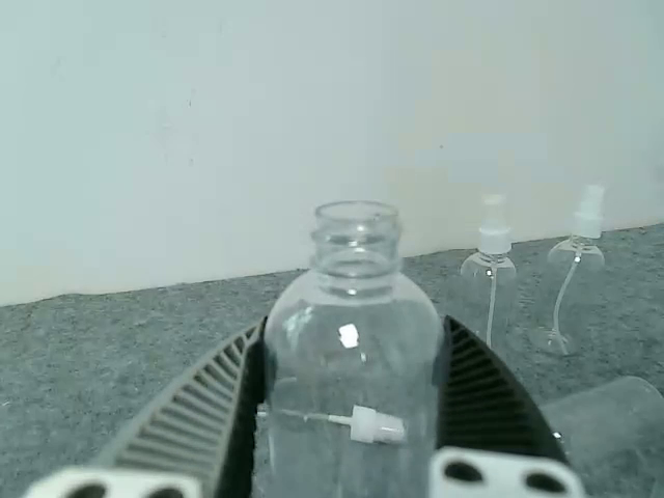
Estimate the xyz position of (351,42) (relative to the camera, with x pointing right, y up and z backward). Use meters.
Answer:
(0.026, 0.186, -0.432)

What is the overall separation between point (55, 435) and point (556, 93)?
54.0 centimetres

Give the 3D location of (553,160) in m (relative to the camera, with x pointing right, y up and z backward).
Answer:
(0.256, 0.095, -0.524)

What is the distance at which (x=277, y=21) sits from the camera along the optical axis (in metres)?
0.41

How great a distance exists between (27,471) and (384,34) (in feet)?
1.43

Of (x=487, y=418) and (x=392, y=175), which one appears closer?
(x=487, y=418)

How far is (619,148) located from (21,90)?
60.4 centimetres

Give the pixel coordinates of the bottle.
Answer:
[353, 332]

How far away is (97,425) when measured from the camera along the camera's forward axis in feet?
1.07

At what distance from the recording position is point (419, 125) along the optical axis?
48.5cm

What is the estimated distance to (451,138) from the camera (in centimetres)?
49.8

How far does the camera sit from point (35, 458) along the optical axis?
0.30 metres

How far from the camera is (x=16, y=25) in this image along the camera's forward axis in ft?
1.24

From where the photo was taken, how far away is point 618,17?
0.46m

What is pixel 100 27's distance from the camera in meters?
0.39

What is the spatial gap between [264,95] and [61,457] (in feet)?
1.07

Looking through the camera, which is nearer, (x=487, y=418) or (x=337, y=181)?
(x=487, y=418)
